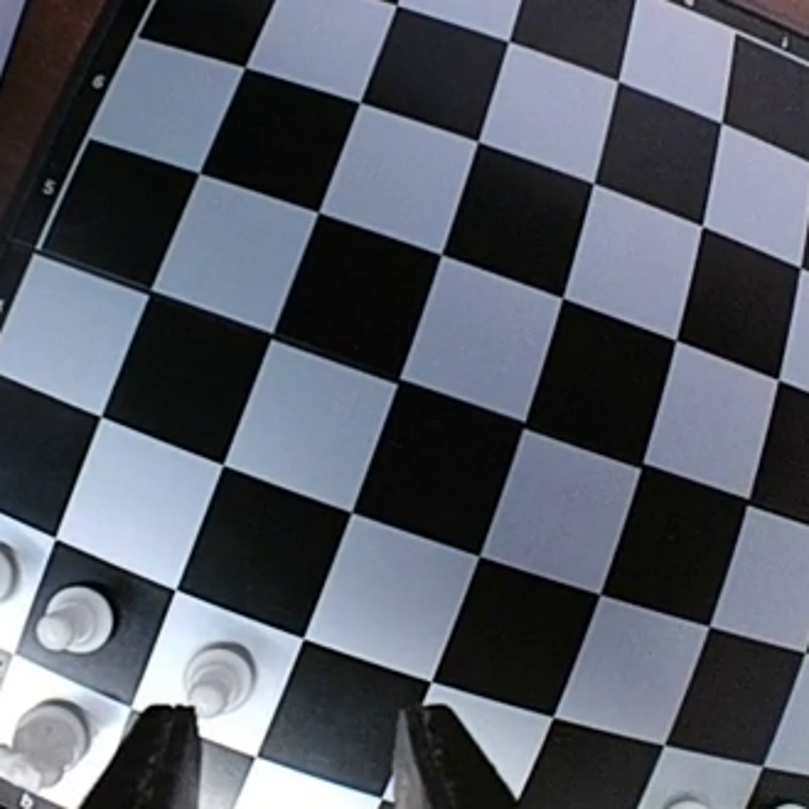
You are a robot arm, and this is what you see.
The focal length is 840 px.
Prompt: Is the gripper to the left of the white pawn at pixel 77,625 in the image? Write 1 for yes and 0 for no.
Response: 0

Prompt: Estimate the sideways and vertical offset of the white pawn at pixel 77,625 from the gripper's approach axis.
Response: 4.9 cm to the left and 5.2 cm down

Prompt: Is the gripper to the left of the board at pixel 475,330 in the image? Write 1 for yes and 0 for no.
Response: 1

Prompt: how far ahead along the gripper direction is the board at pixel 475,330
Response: About 11.3 cm

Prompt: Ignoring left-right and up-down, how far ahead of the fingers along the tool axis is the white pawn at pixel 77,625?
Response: About 6.9 cm

